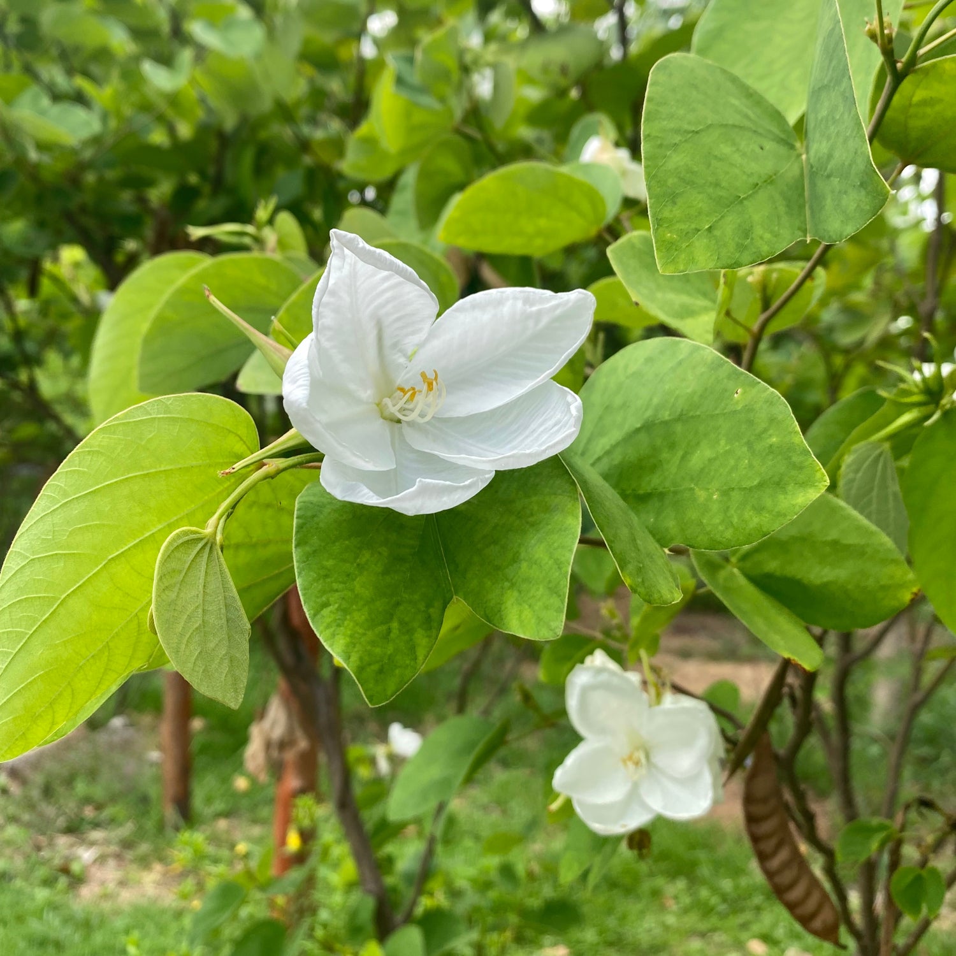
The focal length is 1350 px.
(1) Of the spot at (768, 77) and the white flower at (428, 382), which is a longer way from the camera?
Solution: spot at (768, 77)
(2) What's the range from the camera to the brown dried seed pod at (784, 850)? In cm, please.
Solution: 57.3
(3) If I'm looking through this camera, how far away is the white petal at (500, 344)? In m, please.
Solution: 0.384
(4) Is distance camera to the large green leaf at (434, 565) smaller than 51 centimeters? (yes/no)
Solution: Yes.
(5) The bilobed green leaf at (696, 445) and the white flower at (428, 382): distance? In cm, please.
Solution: 7.8
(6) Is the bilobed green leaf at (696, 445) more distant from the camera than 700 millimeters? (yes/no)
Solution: No.
